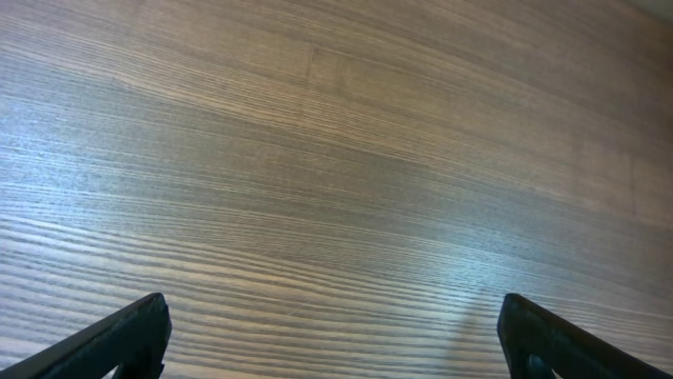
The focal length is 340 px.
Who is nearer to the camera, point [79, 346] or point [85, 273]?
Point [79, 346]
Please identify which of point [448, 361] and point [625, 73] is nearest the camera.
Point [448, 361]
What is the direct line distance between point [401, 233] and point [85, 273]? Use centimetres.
Approximately 26.8 centimetres
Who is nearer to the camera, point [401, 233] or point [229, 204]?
Point [229, 204]
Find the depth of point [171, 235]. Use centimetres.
Approximately 27.6 centimetres
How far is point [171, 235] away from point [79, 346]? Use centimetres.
Approximately 22.8 centimetres
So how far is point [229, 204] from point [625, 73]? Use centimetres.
Approximately 62.6 centimetres
